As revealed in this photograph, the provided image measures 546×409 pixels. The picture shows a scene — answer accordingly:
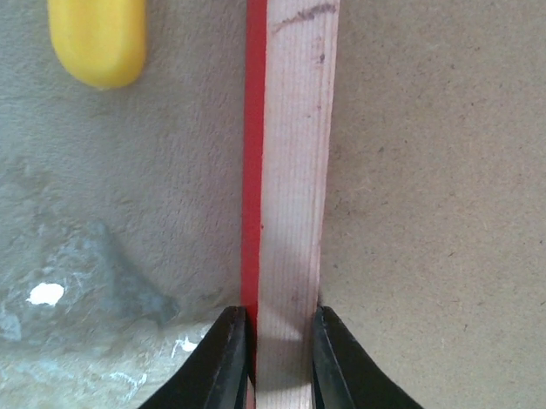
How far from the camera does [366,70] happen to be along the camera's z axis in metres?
0.096

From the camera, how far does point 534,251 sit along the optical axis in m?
0.132

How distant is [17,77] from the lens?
0.074 meters

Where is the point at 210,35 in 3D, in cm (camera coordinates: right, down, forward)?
(-1.5, -4.1, 8.3)

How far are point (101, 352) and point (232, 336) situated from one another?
0.149 feet

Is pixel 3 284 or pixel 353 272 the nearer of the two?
pixel 3 284

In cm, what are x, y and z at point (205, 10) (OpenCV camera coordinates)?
(-1.6, -4.6, 8.1)

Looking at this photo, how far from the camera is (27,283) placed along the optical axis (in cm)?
8.4

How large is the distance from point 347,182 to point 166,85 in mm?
56

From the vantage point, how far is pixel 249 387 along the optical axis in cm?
8.9

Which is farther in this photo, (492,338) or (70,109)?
(492,338)

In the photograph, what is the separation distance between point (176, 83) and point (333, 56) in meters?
0.038

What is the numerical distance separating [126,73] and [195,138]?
22mm

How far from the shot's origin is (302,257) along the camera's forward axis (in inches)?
3.09

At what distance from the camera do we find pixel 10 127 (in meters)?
0.076

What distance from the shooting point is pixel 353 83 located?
9.6cm

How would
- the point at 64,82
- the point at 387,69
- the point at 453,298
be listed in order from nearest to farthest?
the point at 64,82, the point at 387,69, the point at 453,298

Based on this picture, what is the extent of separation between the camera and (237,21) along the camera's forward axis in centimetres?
8.4

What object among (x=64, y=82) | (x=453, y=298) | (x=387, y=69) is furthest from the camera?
(x=453, y=298)

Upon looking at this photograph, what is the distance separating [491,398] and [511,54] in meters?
0.140

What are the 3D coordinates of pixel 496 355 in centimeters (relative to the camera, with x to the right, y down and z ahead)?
(9.4, 6.3, 14.0)

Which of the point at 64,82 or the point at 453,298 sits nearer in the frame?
the point at 64,82

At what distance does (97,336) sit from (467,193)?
0.405ft
